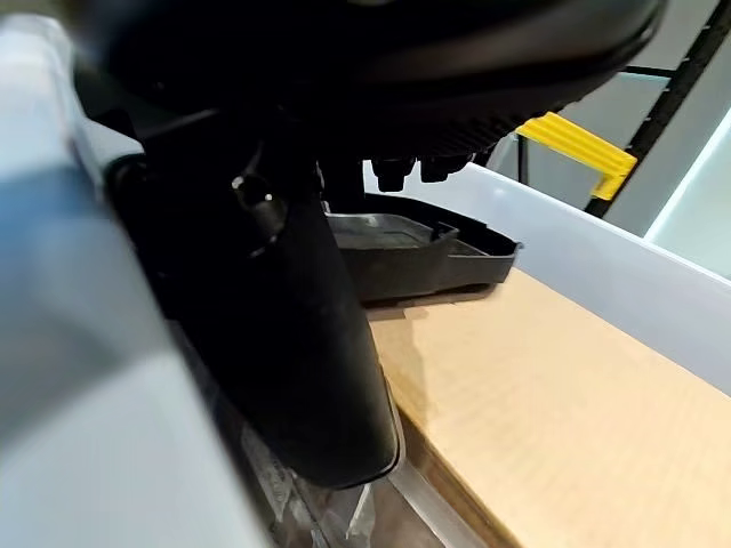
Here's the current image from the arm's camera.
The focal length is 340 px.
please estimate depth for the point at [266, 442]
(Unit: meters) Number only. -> 0.087
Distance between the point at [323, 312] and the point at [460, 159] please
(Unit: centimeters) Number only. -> 6.2
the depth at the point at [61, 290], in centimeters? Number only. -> 5.9
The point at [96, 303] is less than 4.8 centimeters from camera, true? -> No
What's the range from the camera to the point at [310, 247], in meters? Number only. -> 0.068
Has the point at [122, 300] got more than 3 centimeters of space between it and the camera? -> Yes
